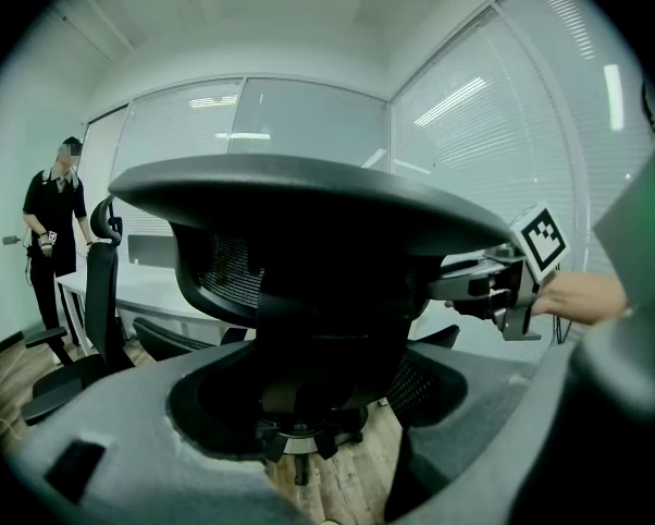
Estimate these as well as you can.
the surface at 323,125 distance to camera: 105.7 centimeters
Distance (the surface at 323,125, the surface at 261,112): 49.2 centimeters
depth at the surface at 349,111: 107.3 centimeters
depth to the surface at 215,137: 90.0 centimeters
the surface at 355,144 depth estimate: 113.3 centimeters
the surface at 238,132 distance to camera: 93.2 centimeters
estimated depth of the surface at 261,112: 93.7 centimeters
